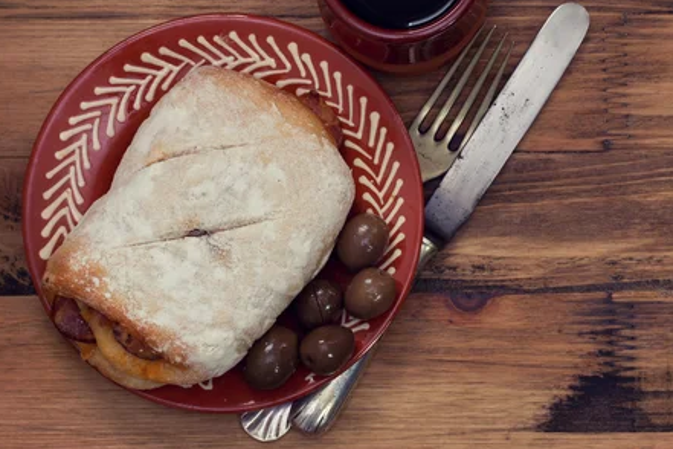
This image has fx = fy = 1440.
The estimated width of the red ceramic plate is 0.17 meters.
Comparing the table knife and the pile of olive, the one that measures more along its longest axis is the table knife.
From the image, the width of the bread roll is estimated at 0.09 meters.
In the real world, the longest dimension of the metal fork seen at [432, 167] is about 0.20 meters.
